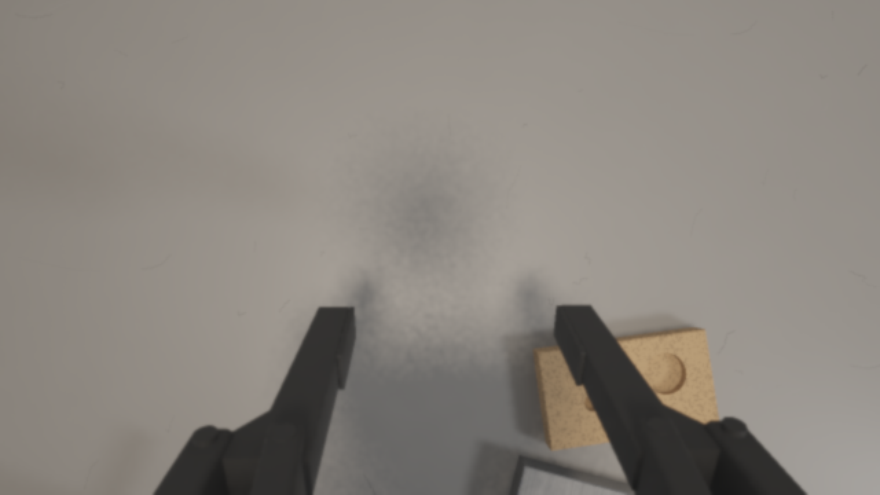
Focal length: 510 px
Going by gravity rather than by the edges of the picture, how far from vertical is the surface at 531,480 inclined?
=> 90 degrees
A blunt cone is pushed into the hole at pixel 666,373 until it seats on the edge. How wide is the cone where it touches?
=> 1.8 centimeters
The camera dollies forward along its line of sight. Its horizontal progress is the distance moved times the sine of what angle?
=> 3 degrees
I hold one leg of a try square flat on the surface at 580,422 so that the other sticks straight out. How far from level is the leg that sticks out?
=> 90 degrees
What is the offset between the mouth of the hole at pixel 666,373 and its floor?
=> 0.4 centimeters
